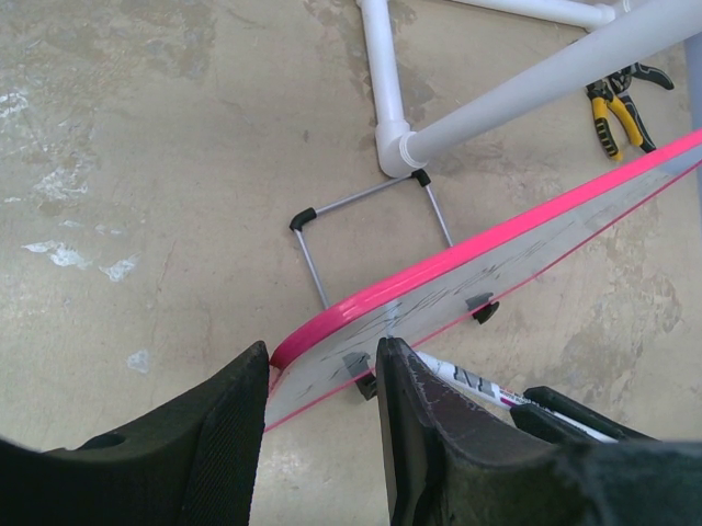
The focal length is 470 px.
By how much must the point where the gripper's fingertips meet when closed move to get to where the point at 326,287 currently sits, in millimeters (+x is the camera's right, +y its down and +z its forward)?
(-16, -3, 274)

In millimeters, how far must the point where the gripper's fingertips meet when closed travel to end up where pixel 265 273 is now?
260

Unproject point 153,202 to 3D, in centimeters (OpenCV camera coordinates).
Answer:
(-15.3, -4.7, 36.6)

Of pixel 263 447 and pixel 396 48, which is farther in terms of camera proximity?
pixel 396 48

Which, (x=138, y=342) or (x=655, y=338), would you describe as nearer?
(x=138, y=342)

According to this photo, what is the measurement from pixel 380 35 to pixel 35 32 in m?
0.279

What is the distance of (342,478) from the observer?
41.3 centimetres

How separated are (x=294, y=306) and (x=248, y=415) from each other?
298 millimetres

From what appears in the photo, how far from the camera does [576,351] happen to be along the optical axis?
0.554 m

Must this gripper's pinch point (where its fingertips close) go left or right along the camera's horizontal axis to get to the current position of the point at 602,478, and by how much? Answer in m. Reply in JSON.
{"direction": "right", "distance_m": 0.024}

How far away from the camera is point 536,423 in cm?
22.6

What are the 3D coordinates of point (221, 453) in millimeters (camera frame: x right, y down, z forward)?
(-25, 36, 89)

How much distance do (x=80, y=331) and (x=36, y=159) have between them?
126 millimetres

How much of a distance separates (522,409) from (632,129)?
1.794 feet

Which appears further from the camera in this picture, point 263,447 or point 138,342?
point 263,447

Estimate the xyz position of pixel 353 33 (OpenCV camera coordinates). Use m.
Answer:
(0.003, -0.224, 0.459)

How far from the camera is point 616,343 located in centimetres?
58.8

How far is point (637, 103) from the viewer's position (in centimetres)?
65.3

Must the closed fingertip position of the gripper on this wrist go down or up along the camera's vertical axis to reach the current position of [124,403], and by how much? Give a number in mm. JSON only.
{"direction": "down", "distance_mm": 78}

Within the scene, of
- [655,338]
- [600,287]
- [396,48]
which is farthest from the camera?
[655,338]

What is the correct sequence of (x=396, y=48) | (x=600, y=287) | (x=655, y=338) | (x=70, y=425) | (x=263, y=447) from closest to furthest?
(x=70, y=425) → (x=263, y=447) → (x=396, y=48) → (x=600, y=287) → (x=655, y=338)

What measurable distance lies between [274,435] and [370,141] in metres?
0.281

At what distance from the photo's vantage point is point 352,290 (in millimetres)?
433

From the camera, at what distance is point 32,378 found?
1.053 ft

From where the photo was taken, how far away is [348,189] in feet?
1.446

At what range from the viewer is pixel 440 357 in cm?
46.9

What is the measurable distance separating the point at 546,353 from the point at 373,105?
33.5 cm
